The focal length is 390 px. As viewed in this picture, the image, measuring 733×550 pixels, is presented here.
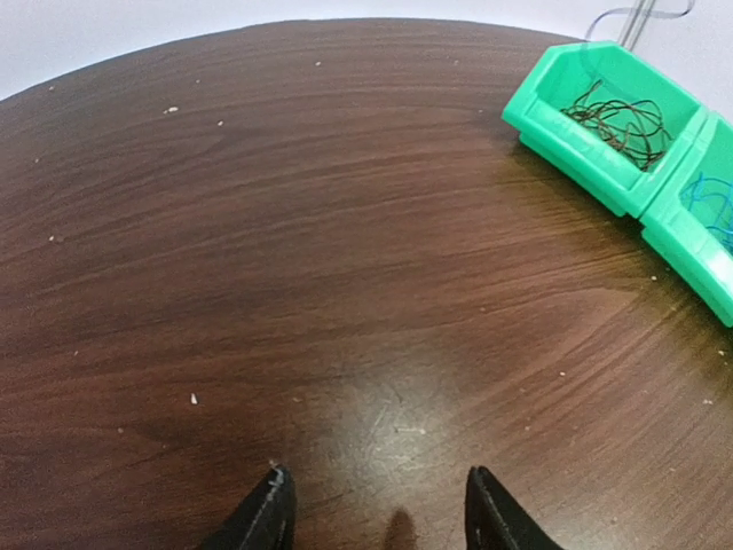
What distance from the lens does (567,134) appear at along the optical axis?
226 mm

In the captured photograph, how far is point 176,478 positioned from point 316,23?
46.2 cm

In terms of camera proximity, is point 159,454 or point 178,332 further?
point 178,332

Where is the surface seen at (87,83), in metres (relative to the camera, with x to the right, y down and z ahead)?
(-0.304, -0.214, 0.289)

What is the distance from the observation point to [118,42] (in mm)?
333

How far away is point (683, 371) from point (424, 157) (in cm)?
21.9

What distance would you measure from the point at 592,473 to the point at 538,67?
259 millimetres

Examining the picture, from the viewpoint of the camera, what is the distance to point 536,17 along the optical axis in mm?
488

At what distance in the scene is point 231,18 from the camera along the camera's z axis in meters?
0.374

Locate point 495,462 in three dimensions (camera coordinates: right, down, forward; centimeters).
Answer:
(5.1, 7.5, 14.8)

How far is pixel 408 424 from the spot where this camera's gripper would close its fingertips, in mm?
62

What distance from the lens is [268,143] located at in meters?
0.243

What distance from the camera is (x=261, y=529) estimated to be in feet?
0.215

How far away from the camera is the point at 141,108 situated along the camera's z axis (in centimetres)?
26.2

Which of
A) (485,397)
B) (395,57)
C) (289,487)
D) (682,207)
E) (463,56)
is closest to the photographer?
(289,487)

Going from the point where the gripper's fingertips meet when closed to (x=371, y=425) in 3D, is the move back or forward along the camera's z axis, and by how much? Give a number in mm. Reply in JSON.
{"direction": "forward", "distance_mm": 59}

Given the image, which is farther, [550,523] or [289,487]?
[550,523]

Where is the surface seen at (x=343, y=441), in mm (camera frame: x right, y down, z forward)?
(-13, 63, 147)

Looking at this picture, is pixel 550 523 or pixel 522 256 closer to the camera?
pixel 550 523

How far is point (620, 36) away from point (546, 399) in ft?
2.542

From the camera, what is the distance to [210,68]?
30.2 centimetres

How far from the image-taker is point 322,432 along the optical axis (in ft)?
0.487

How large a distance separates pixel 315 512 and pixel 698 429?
212mm

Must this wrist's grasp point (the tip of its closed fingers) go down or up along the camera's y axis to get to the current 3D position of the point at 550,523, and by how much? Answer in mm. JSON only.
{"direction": "down", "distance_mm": 49}

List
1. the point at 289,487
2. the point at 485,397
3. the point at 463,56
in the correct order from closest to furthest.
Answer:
1. the point at 289,487
2. the point at 485,397
3. the point at 463,56

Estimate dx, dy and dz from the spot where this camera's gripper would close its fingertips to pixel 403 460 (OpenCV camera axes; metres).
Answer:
(0.010, 0.018, 0.053)

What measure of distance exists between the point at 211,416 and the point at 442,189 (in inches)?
7.17
